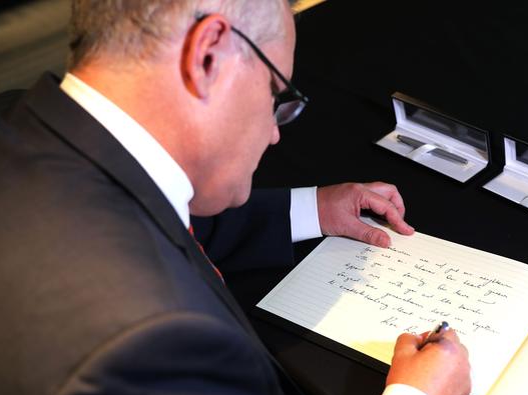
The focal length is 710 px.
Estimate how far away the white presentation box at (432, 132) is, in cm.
141.2
